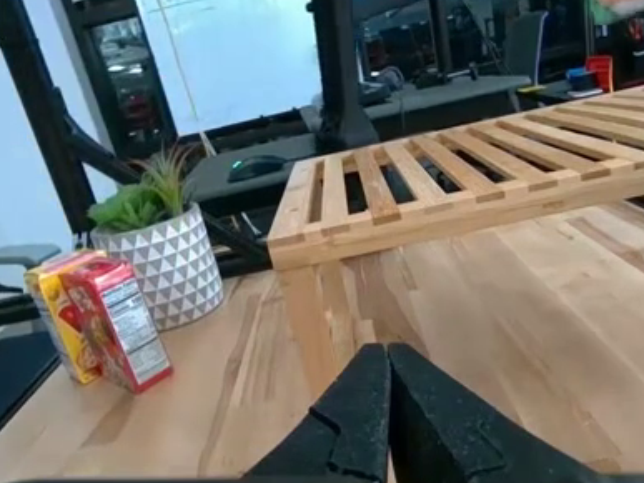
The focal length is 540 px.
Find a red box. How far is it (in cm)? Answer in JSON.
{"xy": [102, 287], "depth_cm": 48.3}
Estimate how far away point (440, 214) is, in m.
0.278
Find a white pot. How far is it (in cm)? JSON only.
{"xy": [168, 253], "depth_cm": 61.3}
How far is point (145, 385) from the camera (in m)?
0.518
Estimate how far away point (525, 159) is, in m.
0.358
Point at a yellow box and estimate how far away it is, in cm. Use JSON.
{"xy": [47, 290], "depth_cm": 52.1}
